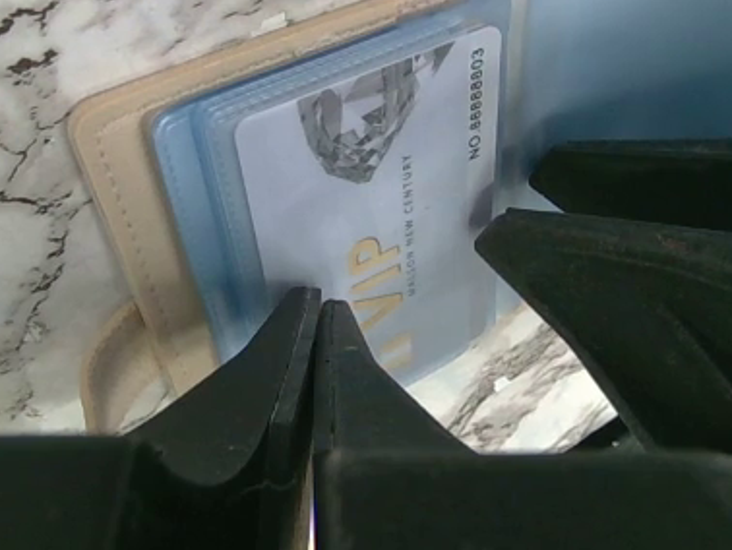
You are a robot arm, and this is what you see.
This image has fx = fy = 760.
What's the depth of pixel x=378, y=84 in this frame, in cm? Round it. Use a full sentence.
The distance from the camera to pixel x=378, y=84 is 13 cm.

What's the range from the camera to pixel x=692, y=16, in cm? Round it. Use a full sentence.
In camera coordinates, pixel x=692, y=16 has a depth of 15 cm.

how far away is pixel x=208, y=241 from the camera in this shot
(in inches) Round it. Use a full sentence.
Along the camera's viewing axis, pixel x=208, y=241 is 5 in out.

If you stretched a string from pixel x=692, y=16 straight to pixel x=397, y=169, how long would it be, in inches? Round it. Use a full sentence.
Pixel x=692, y=16 and pixel x=397, y=169 are 3 in apart.

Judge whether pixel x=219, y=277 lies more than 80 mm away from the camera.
Yes

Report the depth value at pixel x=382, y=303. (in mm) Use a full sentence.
The z-distance from the camera to pixel x=382, y=303 is 166 mm.

